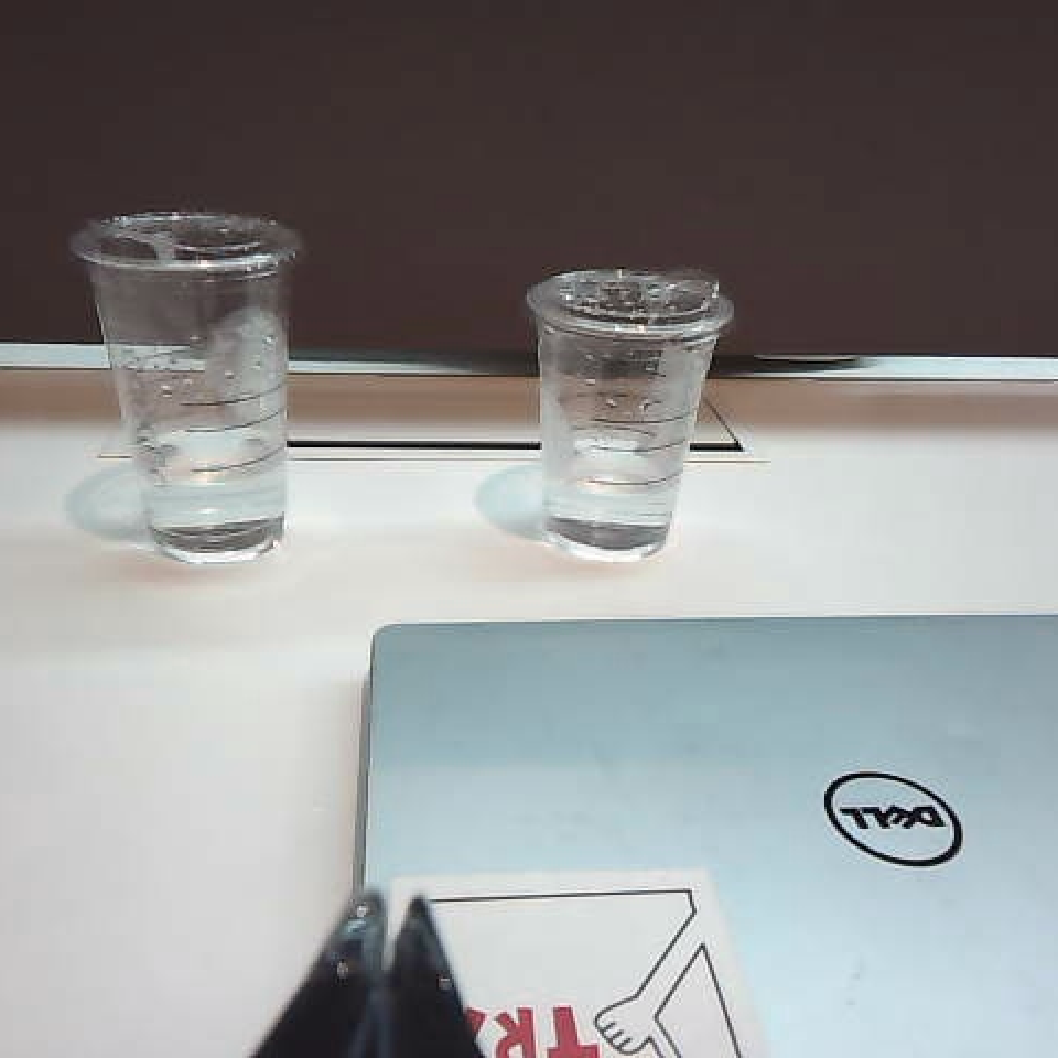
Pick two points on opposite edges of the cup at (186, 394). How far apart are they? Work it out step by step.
Actual size ≈ 16.3 cm
Opposite edges: (186, 212), (186, 560)
Size in the image = 560 - 212 = 348 px
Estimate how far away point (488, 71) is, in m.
0.621
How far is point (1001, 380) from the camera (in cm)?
76.7
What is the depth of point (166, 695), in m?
0.390
